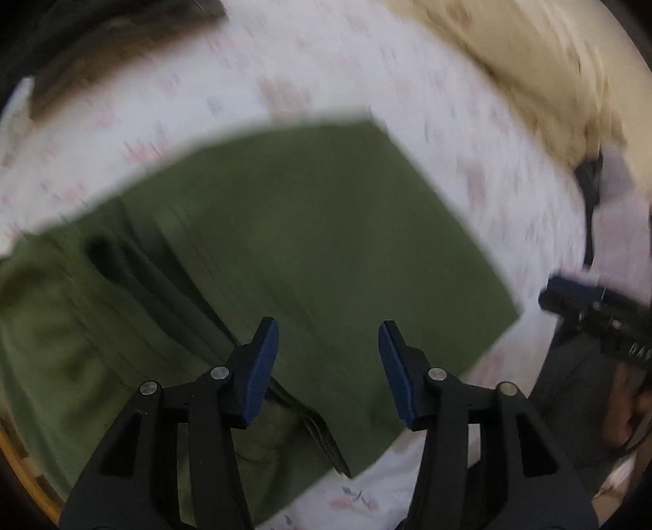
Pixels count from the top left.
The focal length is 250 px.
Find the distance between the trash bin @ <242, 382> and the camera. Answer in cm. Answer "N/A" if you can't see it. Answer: N/A
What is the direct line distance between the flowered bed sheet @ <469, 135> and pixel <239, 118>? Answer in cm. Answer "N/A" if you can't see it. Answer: 29.0 cm
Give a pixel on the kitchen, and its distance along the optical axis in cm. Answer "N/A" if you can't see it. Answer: N/A
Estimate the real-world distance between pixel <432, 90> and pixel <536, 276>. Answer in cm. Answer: 30.8 cm
